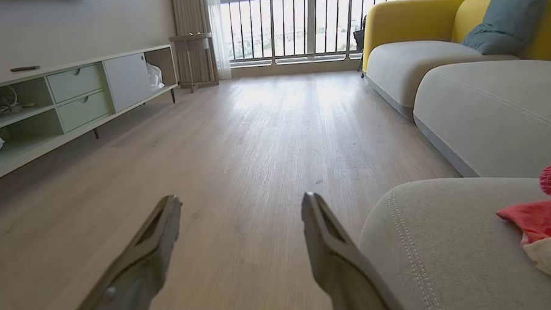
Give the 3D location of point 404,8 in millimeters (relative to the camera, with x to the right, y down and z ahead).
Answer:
(1002, -1149, 2499)

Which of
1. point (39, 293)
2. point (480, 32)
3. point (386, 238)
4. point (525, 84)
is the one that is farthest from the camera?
point (480, 32)

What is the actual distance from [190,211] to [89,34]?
5.751 ft

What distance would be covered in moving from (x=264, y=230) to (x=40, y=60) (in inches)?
66.93

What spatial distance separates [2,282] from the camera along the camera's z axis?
0.787 meters

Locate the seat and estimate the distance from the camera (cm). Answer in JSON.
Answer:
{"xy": [447, 276], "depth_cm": 32.9}

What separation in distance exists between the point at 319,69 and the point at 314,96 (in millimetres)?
1186

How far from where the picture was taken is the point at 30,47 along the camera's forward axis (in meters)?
1.554

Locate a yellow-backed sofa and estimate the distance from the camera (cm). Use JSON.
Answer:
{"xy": [447, 53], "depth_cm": 169.2}

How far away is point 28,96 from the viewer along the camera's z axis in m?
1.318

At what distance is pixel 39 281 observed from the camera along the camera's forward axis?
78.6cm

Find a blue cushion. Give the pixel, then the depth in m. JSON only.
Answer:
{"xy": [508, 16], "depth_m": 1.570}

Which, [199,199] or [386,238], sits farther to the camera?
[199,199]

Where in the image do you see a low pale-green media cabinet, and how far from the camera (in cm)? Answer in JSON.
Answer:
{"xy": [30, 111], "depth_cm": 123.5}

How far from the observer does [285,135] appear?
1.732 m

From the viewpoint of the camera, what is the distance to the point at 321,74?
334.4 centimetres

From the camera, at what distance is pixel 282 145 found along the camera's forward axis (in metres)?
1.593

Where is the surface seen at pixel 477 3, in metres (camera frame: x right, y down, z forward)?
(1.315, -0.987, 2.113)

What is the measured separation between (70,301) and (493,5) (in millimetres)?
2307

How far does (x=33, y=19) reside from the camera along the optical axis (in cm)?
157.0

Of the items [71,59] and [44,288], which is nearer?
[44,288]
